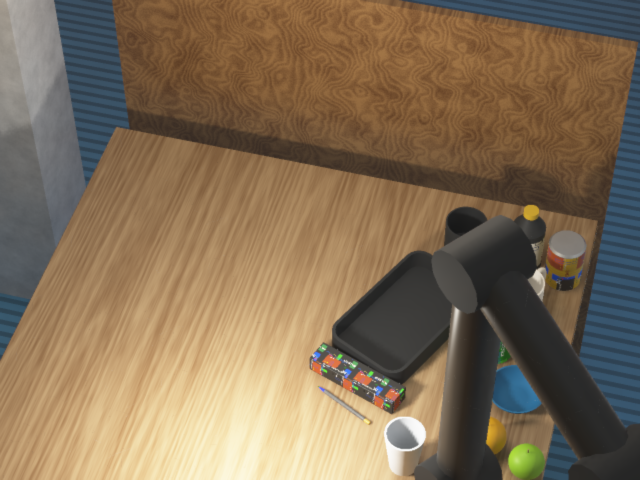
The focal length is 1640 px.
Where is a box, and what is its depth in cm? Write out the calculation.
Position in the image: (357, 378)
Endpoints: (313, 353), (401, 402)
Apparent size = sqrt((401 - 313)^2 + (402 - 353)^2) = 101 px
Physical size: about 19.7 cm
Depth = focal length * physical size / apparent size = 1640 * 19.7 / 101 = 319.9 cm
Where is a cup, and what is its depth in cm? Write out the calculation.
Position in the image: (404, 444)
Endpoints: (386, 446), (422, 446)
Apparent size = 422 - 386 = 36 px
Physical size: about 6.5 cm
Depth = focal length * physical size / apparent size = 1640 * 6.5 / 36 = 296.1 cm
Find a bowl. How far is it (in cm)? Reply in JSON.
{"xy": [514, 391], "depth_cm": 314.4}
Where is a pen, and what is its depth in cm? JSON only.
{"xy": [346, 406], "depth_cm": 312.0}
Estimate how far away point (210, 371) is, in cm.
318.5
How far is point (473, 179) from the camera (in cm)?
357.2
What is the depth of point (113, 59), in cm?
498.8
